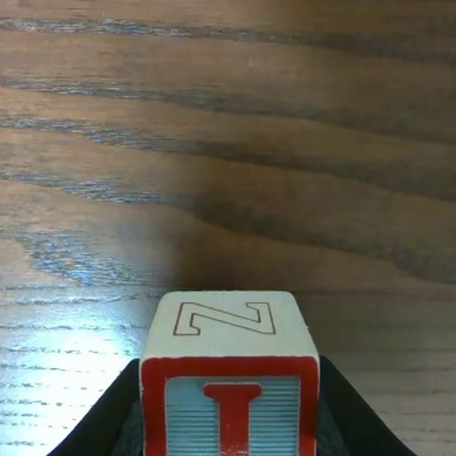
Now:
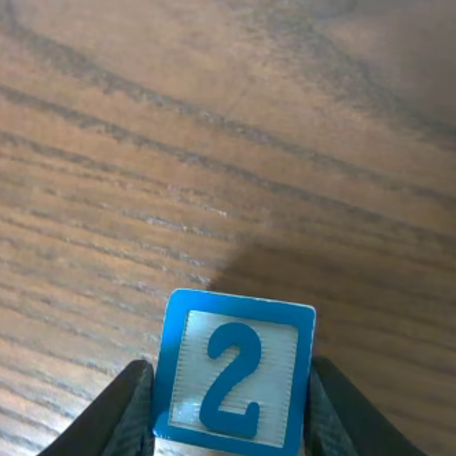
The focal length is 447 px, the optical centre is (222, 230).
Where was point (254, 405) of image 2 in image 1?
moved
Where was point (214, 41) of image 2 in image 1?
out of view
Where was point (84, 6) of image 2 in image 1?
out of view
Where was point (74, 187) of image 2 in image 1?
out of view
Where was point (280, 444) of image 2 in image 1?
moved
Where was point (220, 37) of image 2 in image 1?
out of view
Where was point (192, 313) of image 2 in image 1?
moved
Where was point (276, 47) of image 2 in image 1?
out of view
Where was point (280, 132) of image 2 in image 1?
out of view
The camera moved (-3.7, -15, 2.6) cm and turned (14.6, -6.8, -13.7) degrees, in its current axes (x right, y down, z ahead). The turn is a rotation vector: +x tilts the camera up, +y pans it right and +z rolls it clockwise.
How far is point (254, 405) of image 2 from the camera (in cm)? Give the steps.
Match in image 1: it moved, so can't triangulate
Depth ≈ 8.2 cm
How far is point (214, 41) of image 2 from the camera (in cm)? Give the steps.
Match in image 1: out of view, so can't triangulate
Depth ≈ 13.7 cm
